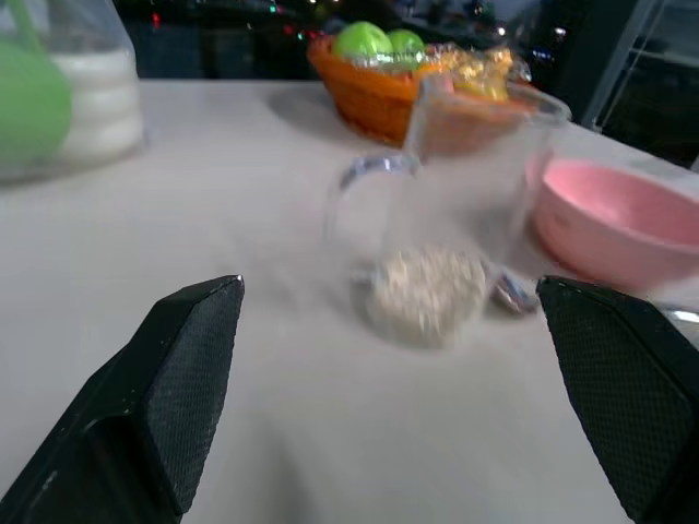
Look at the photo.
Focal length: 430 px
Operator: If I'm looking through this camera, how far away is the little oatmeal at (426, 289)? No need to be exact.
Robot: 8 inches
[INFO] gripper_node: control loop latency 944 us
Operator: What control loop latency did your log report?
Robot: 944 us
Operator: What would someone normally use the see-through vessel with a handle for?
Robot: It is normally used for holding and pouring liquids or dry ingredients.
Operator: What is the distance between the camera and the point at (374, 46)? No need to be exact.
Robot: 19 inches
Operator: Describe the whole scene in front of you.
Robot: A white tabletop holds a clear jug with some pale grains in the bottom, with a pink bowl to its right. Behind them is an orange basket holding green round fruit and shiny wrapped items, and a whitish container with green parts stands at the left. Two dark gripper fingers reach in from the lower corners, and the background is dark with small lights.
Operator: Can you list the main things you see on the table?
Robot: Clear jug with pale grains, pink bowl, orange basket, whitish container with green parts
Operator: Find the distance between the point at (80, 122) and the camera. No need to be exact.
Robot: 11 inches
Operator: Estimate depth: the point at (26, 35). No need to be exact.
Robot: 9 inches
